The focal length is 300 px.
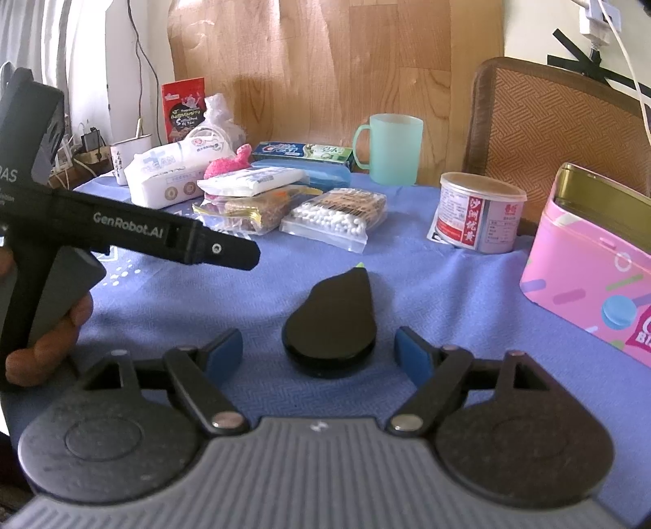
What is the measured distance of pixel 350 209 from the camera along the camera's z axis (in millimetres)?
265

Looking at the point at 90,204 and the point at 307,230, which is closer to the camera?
the point at 90,204

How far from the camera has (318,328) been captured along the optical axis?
149mm

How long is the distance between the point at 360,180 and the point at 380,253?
231 mm

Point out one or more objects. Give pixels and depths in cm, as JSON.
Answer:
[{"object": "toy", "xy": [229, 162], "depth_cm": 34.2}]

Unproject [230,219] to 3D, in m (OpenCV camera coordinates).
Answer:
(-0.080, -0.039, 0.276)

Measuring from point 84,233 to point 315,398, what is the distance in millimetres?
128

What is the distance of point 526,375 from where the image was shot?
0.070 m

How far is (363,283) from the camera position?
0.184 metres

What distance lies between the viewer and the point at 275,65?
20.45 inches

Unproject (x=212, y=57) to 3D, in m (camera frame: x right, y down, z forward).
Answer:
(-0.245, -0.482, 0.566)

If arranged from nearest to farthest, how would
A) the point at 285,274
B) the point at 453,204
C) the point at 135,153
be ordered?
the point at 285,274 → the point at 453,204 → the point at 135,153

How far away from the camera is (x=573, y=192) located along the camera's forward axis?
32.3cm

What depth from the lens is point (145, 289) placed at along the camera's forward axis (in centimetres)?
20.4

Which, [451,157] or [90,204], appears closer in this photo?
[90,204]

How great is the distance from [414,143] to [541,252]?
0.280 meters

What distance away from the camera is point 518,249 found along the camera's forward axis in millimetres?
233

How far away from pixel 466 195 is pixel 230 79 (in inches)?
23.49
